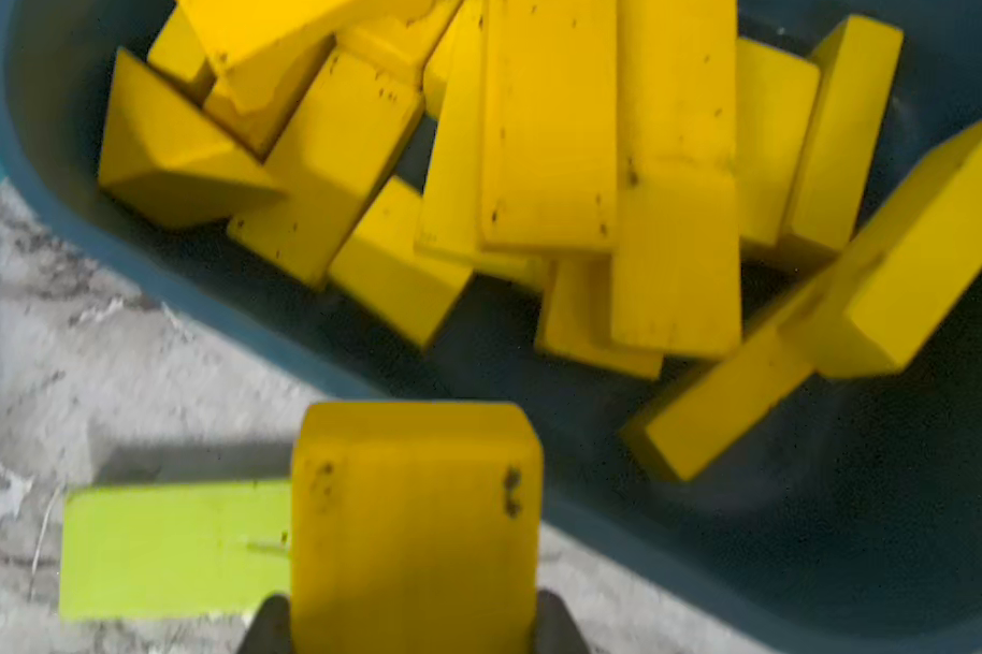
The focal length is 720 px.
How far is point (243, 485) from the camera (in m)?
0.187
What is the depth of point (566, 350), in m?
0.179
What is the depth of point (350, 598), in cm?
7.8
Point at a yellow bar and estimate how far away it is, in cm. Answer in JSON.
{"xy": [413, 606], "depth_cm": 7.9}
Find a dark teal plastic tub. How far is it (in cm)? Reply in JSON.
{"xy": [885, 529], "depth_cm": 16.8}
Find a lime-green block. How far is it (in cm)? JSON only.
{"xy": [170, 548], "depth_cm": 18.4}
